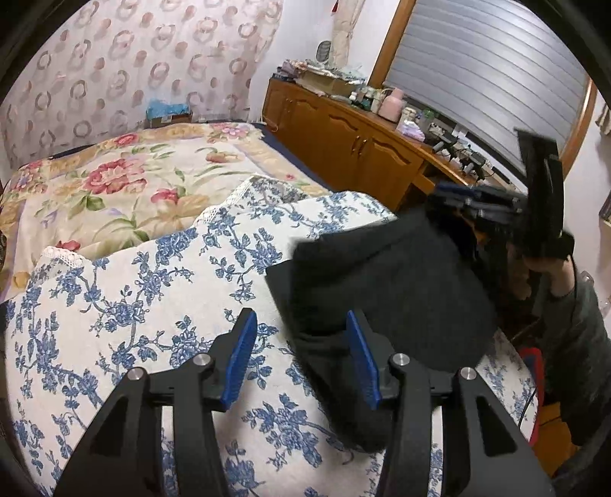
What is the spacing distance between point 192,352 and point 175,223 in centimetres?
49.8

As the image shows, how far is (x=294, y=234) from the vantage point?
0.253 meters

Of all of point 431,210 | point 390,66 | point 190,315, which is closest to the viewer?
point 190,315

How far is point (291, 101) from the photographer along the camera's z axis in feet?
5.094

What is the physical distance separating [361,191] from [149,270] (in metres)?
1.340

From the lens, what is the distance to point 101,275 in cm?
15.1

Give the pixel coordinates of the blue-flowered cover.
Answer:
[126,306]

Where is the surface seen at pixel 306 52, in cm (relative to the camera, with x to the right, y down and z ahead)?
(3.0, -182.7, 155.3)

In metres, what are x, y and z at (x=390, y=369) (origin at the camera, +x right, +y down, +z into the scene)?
(0.032, 0.042, 0.074)

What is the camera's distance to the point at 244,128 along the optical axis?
44.64 inches

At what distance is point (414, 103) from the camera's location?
1.276 m

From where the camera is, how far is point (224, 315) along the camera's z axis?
0.171 m

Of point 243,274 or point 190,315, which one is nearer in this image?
point 190,315

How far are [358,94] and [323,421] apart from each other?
5.912ft

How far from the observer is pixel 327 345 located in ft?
0.520

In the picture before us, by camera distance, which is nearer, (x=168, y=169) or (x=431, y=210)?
(x=431, y=210)

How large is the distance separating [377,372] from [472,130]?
165.8 cm

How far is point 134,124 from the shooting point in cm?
121.1
